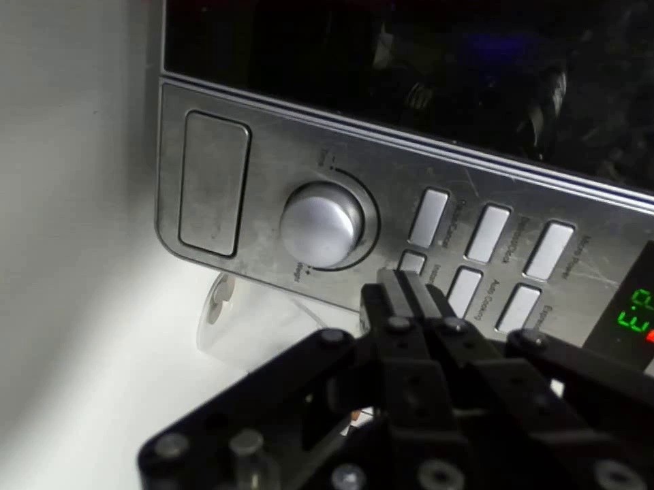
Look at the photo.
the longer button near (463,292)–the short button near (411,261) distance: 0.9 inches
the round knob near (320,226) / the display near (650,309) distance: 4.6 inches
the round knob near (320,226) distance from viewpoint: 7.1 inches
pixel (208,347) / pixel (543,434) distance: 12.6 inches
closer one (the short button near (411,261), pixel (1,98)): Pixel (1,98)
